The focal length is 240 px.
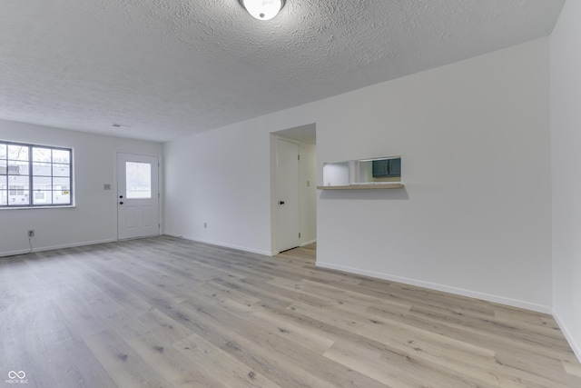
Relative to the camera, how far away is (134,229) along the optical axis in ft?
20.2

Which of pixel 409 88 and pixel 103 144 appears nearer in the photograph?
pixel 409 88

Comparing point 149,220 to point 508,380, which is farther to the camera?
point 149,220

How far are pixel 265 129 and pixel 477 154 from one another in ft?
10.2

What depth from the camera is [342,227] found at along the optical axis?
3480mm

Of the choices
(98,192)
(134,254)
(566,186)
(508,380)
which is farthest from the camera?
(98,192)

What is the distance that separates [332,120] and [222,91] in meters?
1.58

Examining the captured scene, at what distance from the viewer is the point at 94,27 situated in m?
2.00

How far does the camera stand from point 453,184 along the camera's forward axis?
2652mm

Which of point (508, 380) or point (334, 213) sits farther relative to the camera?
point (334, 213)

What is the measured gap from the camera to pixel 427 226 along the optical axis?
2805mm

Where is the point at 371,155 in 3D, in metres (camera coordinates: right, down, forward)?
(1.07, -0.50, 3.21)

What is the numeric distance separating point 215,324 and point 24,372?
121cm

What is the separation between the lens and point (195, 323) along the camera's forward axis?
2170 millimetres

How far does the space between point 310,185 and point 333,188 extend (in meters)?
1.98

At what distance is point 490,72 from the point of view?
96.3 inches

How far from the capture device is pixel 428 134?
9.19ft

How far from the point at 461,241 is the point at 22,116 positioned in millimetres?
6980

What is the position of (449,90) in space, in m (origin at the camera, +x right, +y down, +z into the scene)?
(1.74, -1.13, 2.66)

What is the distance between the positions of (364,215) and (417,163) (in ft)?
3.02

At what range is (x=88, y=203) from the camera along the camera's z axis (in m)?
5.46

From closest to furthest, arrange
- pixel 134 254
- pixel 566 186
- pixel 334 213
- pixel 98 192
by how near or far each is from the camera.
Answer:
pixel 566 186 → pixel 334 213 → pixel 134 254 → pixel 98 192

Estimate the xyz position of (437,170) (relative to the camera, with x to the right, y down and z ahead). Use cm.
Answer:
(165, -27, 275)
